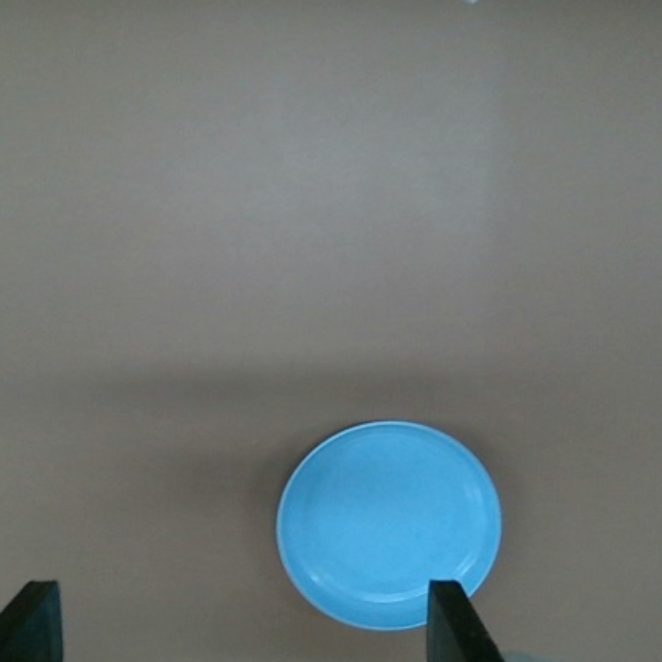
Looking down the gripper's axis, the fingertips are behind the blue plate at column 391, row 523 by 39.5 centimeters.
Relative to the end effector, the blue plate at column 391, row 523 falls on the right.
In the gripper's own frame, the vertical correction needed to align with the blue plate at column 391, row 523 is 12.3 centimeters down.
